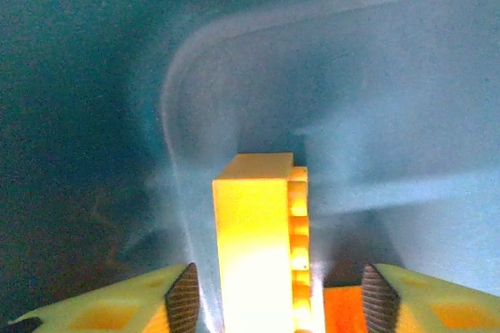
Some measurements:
To move the dark teal tray seen at (416, 95) toward the frame edge it is already nearest, should the wrist yaw right or left?

left

If a crop mistakenly cut the part of the dark teal tray seen at (416, 95) out of the photo, which half was removed, left or right?

right

